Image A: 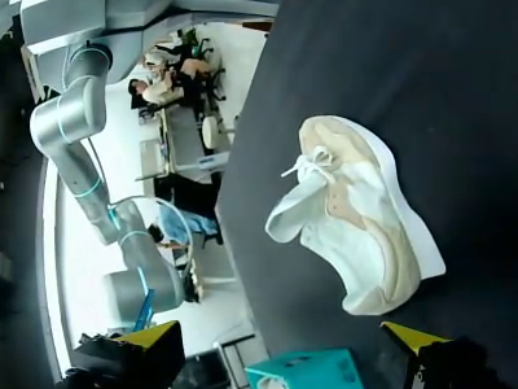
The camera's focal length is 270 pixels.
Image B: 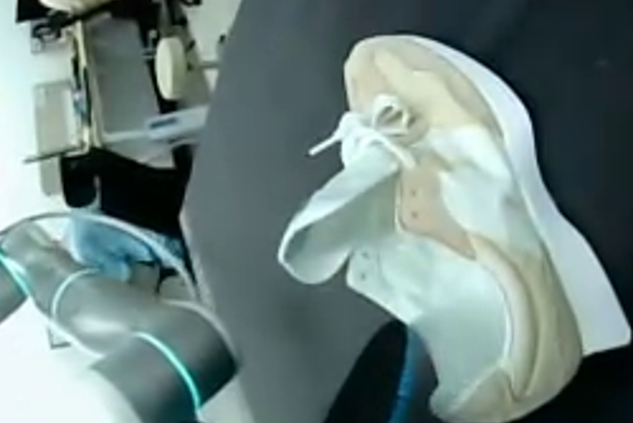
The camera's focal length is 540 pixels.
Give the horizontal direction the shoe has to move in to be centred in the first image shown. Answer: Left.
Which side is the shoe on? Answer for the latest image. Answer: Right.
